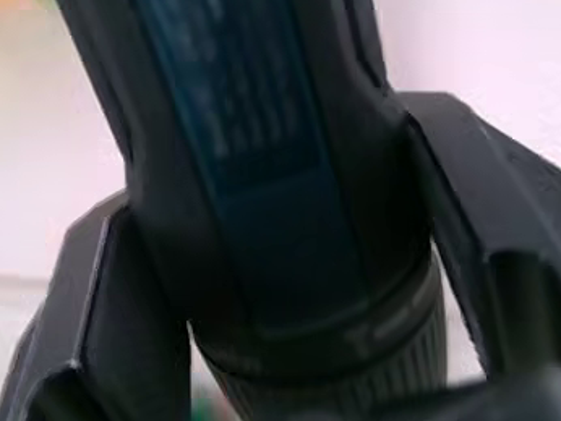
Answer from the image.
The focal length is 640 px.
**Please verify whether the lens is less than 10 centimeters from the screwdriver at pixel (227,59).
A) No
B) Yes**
B)

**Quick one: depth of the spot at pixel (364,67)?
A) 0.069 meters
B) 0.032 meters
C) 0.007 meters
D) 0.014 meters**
A)

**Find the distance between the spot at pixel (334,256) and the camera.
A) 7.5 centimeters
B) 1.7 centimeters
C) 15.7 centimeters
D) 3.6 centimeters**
A)

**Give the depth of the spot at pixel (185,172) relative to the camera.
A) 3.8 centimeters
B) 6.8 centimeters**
B)

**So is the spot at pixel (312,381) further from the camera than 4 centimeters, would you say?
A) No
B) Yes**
B)

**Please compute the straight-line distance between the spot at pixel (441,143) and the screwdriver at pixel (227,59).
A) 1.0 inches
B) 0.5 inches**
A)

